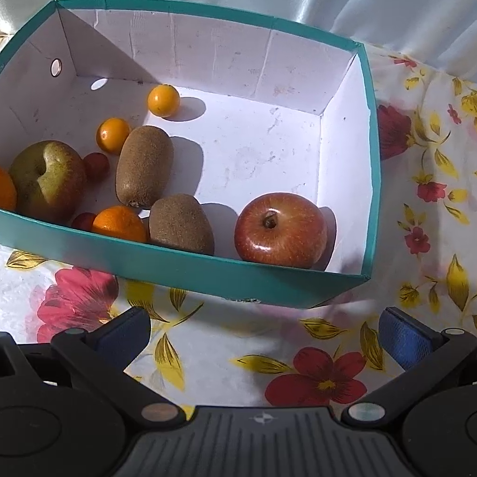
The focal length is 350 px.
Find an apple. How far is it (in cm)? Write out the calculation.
Location: (281, 228)
Opposite edges: (235, 224), (327, 234)
Apparent span = √((327 − 235)² + (234 − 224)²) = 93 px
Physical span ≈ 6.7 cm
Depth = focal length × physical span ÷ apparent span = 350 × 6.7 ÷ 93 = 25.2 cm
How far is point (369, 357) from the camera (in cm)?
27.2
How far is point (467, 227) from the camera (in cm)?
34.2
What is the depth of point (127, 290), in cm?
25.8
